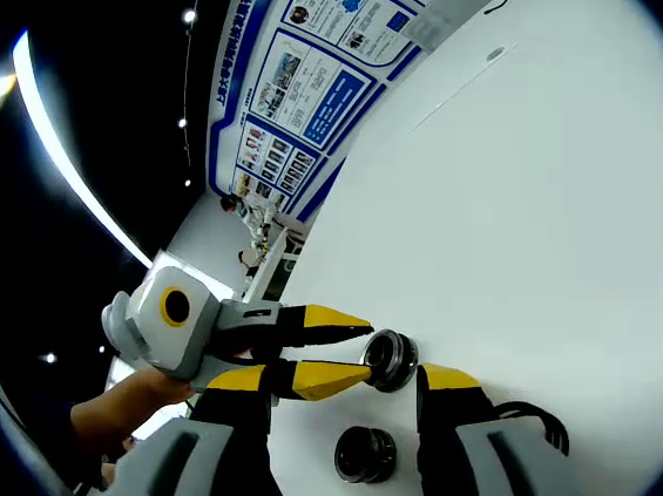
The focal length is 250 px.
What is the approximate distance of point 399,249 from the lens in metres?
0.244

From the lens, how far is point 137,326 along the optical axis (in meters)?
0.120

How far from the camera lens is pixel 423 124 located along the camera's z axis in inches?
14.46

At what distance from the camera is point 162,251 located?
365.9cm

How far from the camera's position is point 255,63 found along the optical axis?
6.309 feet

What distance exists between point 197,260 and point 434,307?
441.9 centimetres

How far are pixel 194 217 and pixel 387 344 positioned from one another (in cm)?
471.8

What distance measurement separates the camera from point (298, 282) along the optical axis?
22.97 inches

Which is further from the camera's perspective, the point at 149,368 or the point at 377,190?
the point at 377,190

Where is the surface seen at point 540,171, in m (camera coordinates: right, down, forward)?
(0.136, -0.051, 0.115)

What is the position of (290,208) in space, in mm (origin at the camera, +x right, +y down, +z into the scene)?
(-670, -648, 3969)

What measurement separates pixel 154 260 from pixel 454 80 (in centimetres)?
465.4

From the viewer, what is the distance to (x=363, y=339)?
0.707ft

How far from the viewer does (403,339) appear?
14.9 cm

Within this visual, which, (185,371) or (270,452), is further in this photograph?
(270,452)

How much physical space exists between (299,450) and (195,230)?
454.5cm

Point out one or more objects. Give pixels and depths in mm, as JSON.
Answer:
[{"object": "wheel", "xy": [388, 359], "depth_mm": 143}]
